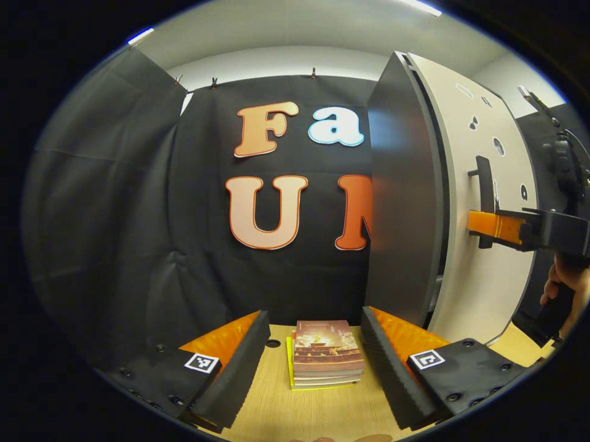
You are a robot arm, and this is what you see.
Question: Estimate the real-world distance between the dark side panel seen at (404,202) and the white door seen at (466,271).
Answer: 0.211 metres

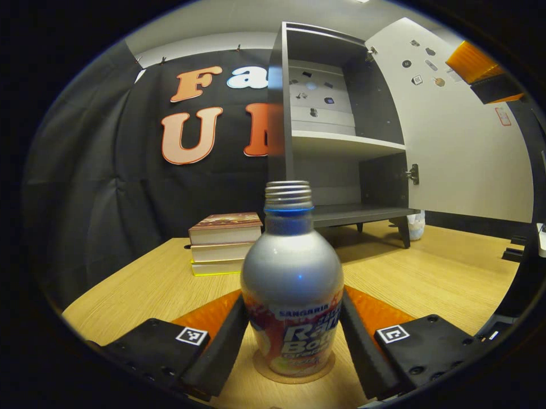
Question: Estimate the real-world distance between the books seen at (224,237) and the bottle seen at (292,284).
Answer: 0.356 metres

